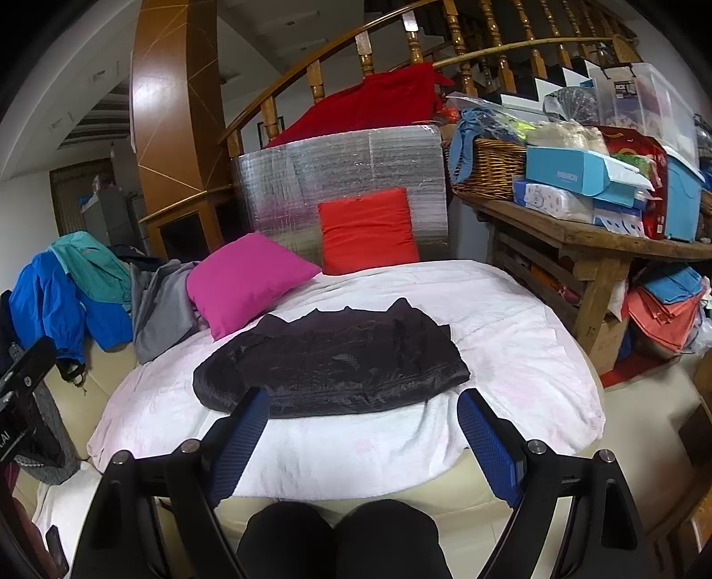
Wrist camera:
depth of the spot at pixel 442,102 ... 36.5 inches
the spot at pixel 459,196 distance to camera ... 39.2 inches
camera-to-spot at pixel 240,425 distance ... 3.3 inches
